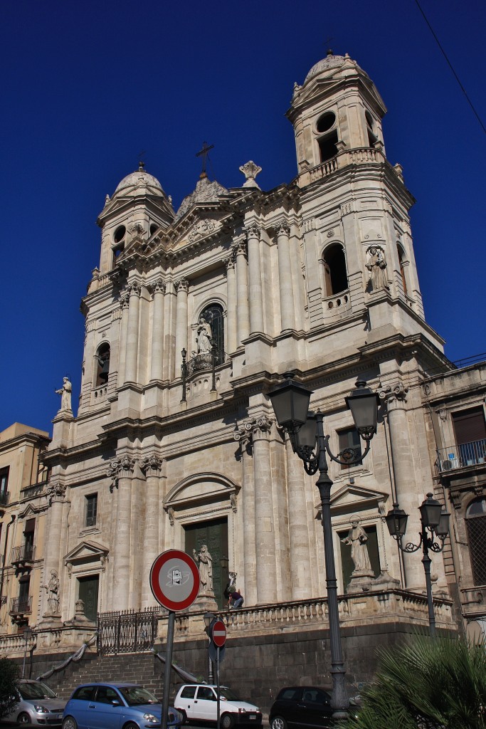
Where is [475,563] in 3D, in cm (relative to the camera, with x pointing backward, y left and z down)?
(-2034, -662, 566)

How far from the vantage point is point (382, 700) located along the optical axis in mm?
6344

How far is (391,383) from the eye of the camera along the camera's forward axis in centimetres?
2252

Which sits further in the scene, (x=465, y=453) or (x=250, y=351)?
(x=250, y=351)

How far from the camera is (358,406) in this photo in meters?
10.1

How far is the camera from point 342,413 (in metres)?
24.0

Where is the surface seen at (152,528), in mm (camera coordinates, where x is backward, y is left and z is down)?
(-27406, 3462, 6283)

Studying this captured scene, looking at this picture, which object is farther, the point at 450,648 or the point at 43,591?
the point at 43,591

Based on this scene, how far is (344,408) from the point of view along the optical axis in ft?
78.5

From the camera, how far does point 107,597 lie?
2758cm

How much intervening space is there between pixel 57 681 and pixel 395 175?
72.9 ft

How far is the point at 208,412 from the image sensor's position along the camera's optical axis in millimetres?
27547

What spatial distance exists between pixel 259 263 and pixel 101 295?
36.2ft

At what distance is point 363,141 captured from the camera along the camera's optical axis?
2933 cm

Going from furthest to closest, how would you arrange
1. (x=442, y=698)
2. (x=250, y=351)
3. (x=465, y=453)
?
(x=250, y=351) > (x=465, y=453) > (x=442, y=698)

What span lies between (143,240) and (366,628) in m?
21.7

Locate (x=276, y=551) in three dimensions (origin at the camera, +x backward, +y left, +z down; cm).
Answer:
(-2281, -107, 596)

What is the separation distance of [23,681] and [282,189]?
19.5m

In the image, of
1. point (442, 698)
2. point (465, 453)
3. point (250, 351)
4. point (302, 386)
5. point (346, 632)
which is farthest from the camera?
point (250, 351)

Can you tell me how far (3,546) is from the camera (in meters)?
37.0

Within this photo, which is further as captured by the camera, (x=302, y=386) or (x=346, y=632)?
(x=346, y=632)

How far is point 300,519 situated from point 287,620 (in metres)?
4.68

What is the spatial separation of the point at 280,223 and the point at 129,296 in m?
7.99
